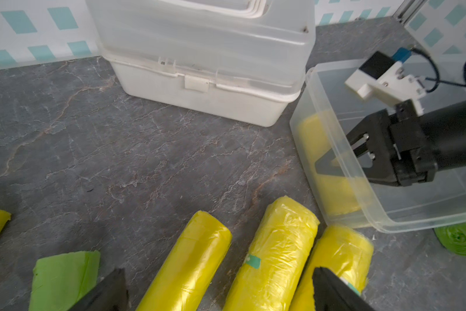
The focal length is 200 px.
Which side of the storage box at (332, 118) would you tap to send it toward the middle of the picture, right or left?
Answer:
right
Where, left or right, would the smooth yellow roll at (342, 252) be in a top-bottom flipped copy of the picture?
Answer:
right
